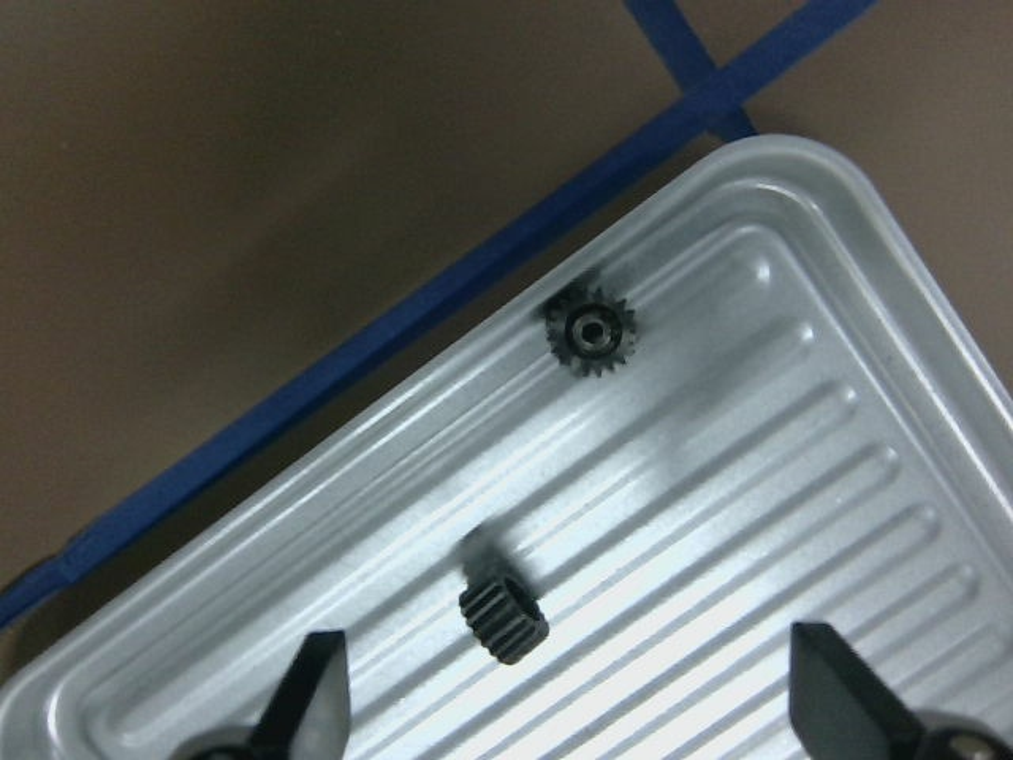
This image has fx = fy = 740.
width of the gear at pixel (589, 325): 2.0 centimeters
